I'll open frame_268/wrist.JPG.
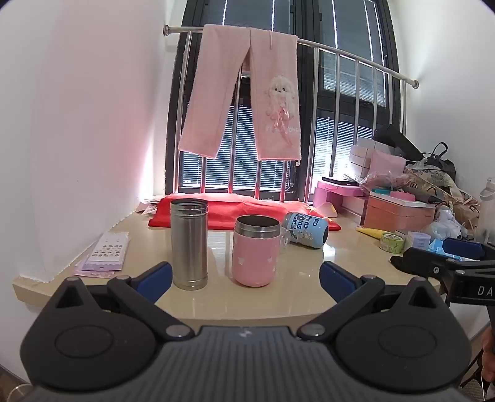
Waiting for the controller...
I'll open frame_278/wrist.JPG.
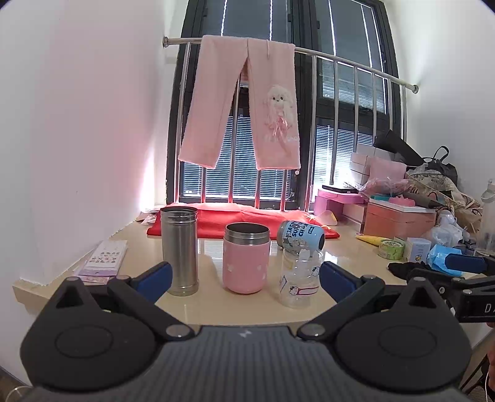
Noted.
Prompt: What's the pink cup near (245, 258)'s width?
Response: 78 mm, roughly.

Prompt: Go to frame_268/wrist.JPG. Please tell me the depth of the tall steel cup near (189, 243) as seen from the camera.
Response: Depth: 354 mm.

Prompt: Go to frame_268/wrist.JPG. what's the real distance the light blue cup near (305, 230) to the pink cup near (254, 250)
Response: About 249 mm, straight-line.

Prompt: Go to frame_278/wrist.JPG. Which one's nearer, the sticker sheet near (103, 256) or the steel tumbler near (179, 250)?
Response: The steel tumbler is nearer.

